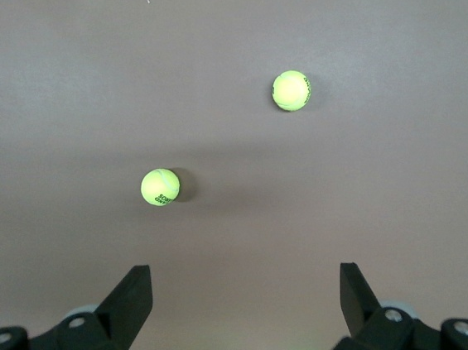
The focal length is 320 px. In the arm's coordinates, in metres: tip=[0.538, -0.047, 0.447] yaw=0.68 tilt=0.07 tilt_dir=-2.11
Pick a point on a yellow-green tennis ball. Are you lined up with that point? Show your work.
Yellow-green tennis ball: pixel (161, 184)
Going straight down, the gripper lands at: (273, 151)
Error right in the picture ≈ -0.199 m
Error up in the picture ≈ -0.050 m
Picture right, in the arm's axes = (cos(yaw), sin(yaw)) = (cos(0.68), sin(0.68)) = (0.778, 0.629)
Picture up, in the arm's axes = (-sin(yaw), cos(yaw)) = (-0.629, 0.778)
Move = error right × picture right + error up × picture up = -0.199 × (0.778, 0.629) + (-0.050) × (-0.629, 0.778) = (-0.123, -0.164) m
New position = tip + move = (0.538, -0.047) + (-0.123, -0.164) = (0.415, -0.211) m
Distance to move = √((-0.123)² + (-0.164)²) = 0.205 m
Lined up (within 0.02 m)? 0.205 ≥ 0.02, so no
